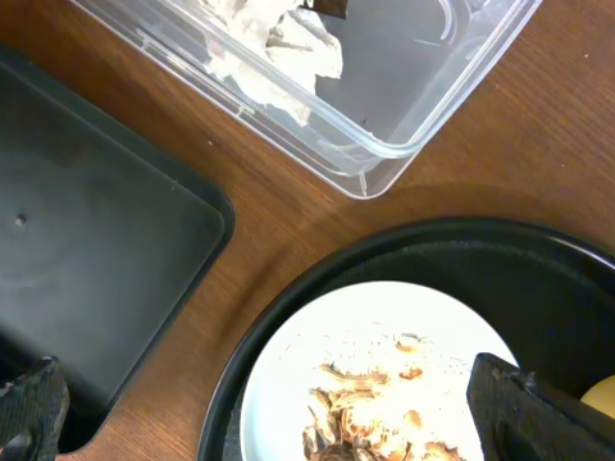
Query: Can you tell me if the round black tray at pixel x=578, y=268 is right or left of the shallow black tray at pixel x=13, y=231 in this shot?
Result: right
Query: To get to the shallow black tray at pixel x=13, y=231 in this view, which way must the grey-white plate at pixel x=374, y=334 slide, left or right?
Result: left
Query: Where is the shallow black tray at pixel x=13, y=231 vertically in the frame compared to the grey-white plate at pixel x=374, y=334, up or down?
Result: up
